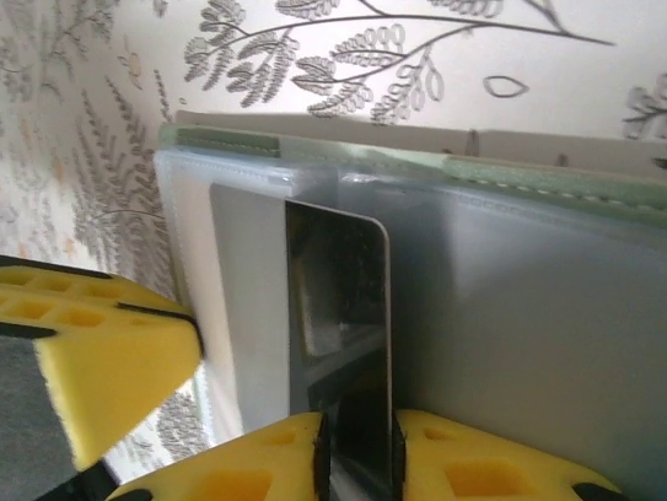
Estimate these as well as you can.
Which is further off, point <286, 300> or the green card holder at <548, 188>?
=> point <286, 300>
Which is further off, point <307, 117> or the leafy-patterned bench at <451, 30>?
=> point <307, 117>
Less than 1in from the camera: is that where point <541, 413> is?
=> no
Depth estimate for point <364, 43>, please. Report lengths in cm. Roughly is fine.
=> 9cm
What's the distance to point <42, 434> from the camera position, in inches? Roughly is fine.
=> 5in
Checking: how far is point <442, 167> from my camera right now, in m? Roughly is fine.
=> 0.08m
